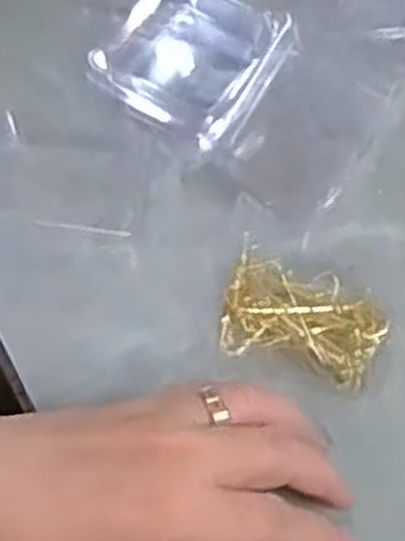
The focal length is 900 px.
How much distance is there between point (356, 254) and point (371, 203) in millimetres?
29

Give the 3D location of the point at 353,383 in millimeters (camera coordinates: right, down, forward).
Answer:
(63, 47, 393)

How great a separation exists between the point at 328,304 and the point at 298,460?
89 millimetres

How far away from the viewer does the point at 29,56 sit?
0.47m

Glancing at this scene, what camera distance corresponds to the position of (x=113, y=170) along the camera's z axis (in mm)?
436

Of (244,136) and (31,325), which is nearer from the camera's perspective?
(31,325)

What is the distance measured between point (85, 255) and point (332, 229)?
117 mm

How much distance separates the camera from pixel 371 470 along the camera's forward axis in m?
0.39

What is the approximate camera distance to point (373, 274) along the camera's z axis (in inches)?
16.72

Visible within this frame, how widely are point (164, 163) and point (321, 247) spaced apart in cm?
8.5

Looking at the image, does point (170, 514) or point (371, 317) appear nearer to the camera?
point (170, 514)

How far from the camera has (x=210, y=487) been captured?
0.32 m

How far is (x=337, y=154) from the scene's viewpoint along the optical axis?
0.45 meters

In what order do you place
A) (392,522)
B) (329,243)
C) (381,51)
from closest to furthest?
(392,522) < (329,243) < (381,51)

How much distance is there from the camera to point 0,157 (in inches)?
17.27

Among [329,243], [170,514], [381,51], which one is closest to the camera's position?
[170,514]

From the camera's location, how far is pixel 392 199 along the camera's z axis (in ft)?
1.45

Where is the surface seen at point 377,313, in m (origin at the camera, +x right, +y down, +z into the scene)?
(0.076, 0.018, 0.406)

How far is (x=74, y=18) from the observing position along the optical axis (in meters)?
0.48

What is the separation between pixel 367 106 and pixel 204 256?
0.12 m

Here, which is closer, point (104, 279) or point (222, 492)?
point (222, 492)

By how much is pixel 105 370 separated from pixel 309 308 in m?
0.09

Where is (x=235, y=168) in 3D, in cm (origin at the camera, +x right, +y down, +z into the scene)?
(1.5, -5.0, 43.6)
